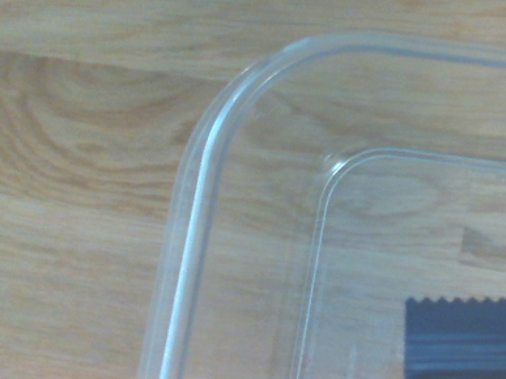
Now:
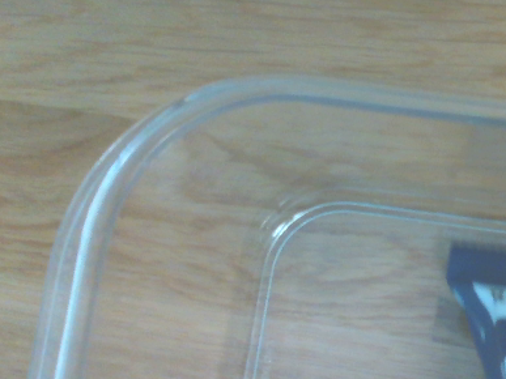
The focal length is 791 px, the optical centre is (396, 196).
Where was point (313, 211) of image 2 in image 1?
[360, 155]
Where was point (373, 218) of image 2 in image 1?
[410, 162]
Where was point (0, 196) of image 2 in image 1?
[97, 144]
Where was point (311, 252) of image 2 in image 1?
[359, 190]
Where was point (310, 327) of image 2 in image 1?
[358, 252]
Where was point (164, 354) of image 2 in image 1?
[236, 274]
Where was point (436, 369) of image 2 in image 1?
[462, 285]
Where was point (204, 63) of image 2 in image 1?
[268, 33]
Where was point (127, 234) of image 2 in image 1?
hidden
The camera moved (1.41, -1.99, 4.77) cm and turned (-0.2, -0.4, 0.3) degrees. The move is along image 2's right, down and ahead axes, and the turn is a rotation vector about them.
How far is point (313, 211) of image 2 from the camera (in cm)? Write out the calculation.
In image 1: (360, 155)
Lens distortion: small
Without the rotation = (360, 155) rotated by (0.2, 0.4, -0.3) degrees = (365, 152)
Parallax in y = 152 - 211 = -59 px
Pixels from centre = 152 - 196 = -44 px
Depth = (focal length × move down - pixels from centre × move ahead) / parallax = (791 × (-1.99) - (-44) × 4.77) / (-59) = (-1574.09 - (-209.88)) / (-59) = -1364.21 / (-59) = 23.1 cm
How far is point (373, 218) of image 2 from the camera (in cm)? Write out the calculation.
In image 1: (410, 162)
Lens distortion: small
Without the rotation = (410, 162) rotated by (0.2, 0.4, -0.3) degrees = (415, 159)
Parallax in y = 159 - 218 = -59 px
Pixels from centre = 159 - 196 = -37 px
Depth = (focal length × move down - pixels from centre × move ahead) / parallax = (791 × (-1.99) - (-37) × 4.77) / (-59) = (-1574.09 - (-176.49)) / (-59) = -1397.6 / (-59) = 23.7 cm
